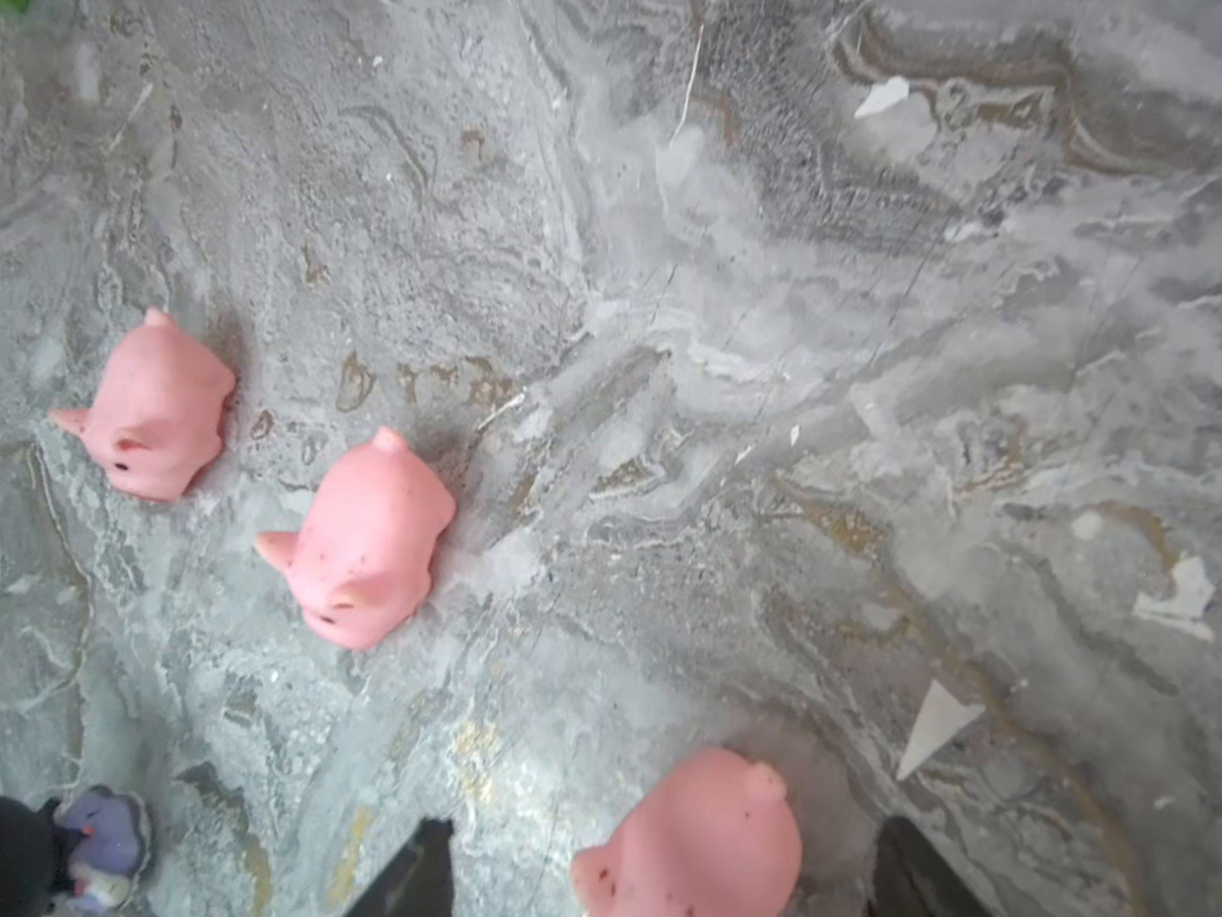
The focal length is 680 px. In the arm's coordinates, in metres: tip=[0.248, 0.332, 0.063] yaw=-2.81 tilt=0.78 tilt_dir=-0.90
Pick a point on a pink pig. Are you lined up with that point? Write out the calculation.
Pink pig: at (685, 887)
Where the gripper would land, going straight down: (720, 821)
Error right in the picture: about -0.006 m
Error up in the picture: about -0.011 m
Picture right, in the arm's axes = (cos(yaw), sin(yaw)) = (cos(-2.81), sin(-2.81)) = (-0.946, -0.326)
Picture up, in the arm's axes = (-sin(yaw), cos(yaw)) = (0.326, -0.946)
Move = error right * picture right + error up * picture up = -0.006 * (-0.946, -0.326) + (-0.011) * (0.326, -0.946) = (0.002, 0.012) m
Target = tip + move = (0.248, 0.332) + (0.002, 0.012) = (0.250, 0.344) m
Length of the move = sqrt(0.002^2 + 0.012^2) = 0.012 m
Lined up (within 0.02 m)? 0.012 < 0.02, so yes
